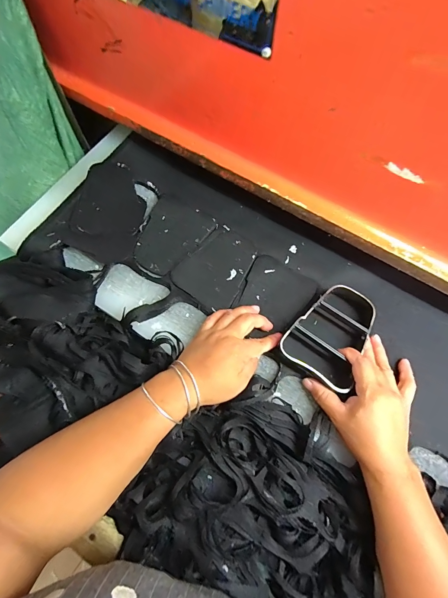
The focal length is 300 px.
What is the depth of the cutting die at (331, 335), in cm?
39.5
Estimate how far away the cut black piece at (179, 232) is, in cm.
46.3
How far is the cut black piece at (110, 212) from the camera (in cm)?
47.1
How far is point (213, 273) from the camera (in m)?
0.45
